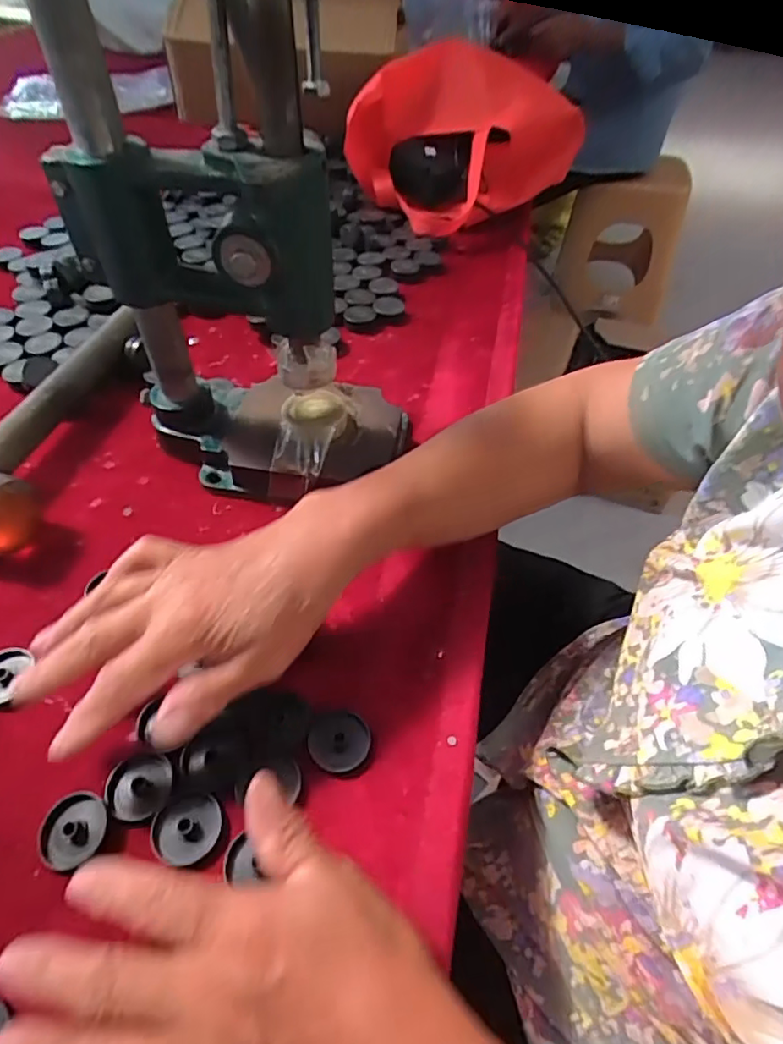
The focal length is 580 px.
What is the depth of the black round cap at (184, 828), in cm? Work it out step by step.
Edges: (150, 830), (227, 830)
Actual span ≈ 3.9 cm
Span in pixels = 227 - 150 = 77 px
Distance = focal length * actual span / span in pixels = 580 * 3.9 / 77 = 29.4 cm
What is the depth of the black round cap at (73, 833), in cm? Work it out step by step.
Edges: (71, 794), (71, 873)
Actual span ≈ 3.9 cm
Span in pixels = 873 - 794 = 79 px
Distance = focal length * actual span / span in pixels = 580 * 3.9 / 79 = 28.6 cm
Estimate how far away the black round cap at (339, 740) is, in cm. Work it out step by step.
Edges: (339, 710), (339, 777)
Actual span ≈ 3.7 cm
Span in pixels = 777 - 710 = 67 px
Distance = focal length * actual span / span in pixels = 580 * 3.7 / 67 = 32.0 cm
